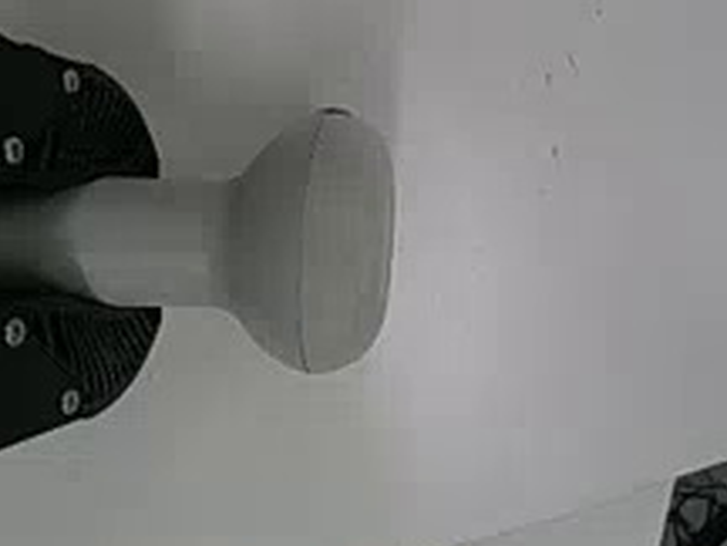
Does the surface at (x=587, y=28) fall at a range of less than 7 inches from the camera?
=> nope
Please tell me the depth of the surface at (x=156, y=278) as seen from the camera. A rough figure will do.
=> Around 7 inches.
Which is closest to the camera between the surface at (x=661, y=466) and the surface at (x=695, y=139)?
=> The surface at (x=695, y=139) is in front.
